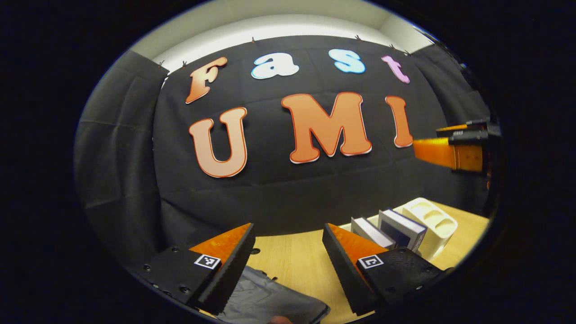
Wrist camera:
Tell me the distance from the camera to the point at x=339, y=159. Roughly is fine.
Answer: ~253 millimetres
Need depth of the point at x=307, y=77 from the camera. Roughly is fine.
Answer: ~239 millimetres
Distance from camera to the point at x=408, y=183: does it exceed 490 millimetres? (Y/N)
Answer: N
